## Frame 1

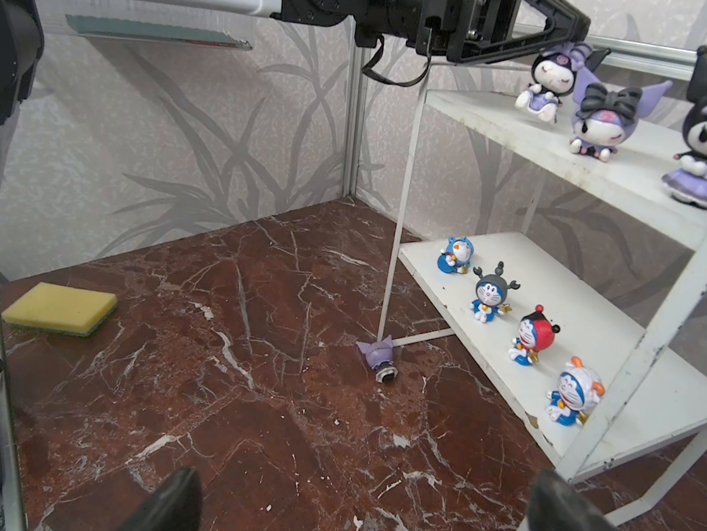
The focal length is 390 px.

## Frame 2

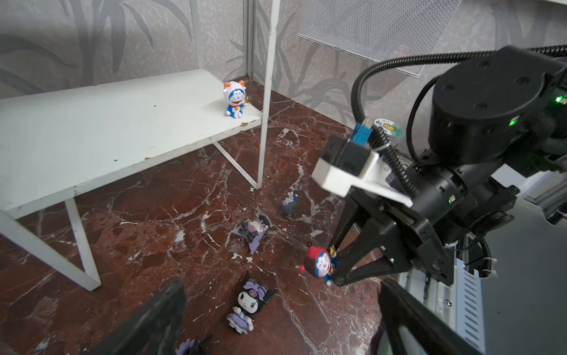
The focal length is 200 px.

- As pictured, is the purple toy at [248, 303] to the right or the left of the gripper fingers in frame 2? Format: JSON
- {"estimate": "left"}
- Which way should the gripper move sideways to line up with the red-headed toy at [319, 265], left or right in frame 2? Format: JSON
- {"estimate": "right"}
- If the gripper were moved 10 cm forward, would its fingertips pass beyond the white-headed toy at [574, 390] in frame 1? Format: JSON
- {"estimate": false}
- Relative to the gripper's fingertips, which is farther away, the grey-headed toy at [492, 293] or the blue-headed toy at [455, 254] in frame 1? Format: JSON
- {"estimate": "blue-headed toy"}
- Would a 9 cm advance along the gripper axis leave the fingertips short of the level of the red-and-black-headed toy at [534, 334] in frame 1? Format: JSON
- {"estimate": true}
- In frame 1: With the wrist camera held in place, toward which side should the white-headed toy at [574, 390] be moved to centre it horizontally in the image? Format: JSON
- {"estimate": "left"}
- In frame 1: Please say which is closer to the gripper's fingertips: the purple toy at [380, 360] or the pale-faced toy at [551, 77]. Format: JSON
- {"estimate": "pale-faced toy"}
